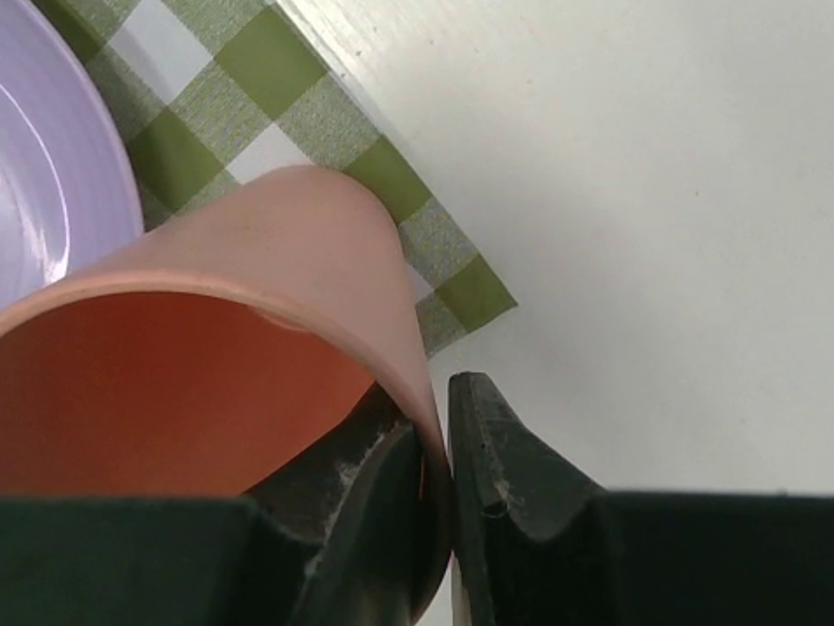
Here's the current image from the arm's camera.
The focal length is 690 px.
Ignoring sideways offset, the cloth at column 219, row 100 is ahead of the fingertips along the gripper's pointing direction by 10.2 cm.
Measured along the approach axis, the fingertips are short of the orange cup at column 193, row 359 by 2.5 cm.
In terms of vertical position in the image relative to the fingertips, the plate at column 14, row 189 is further up.
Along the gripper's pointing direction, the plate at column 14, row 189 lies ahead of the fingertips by 8.0 cm.
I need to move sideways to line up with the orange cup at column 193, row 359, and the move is 6.6 cm to the left.
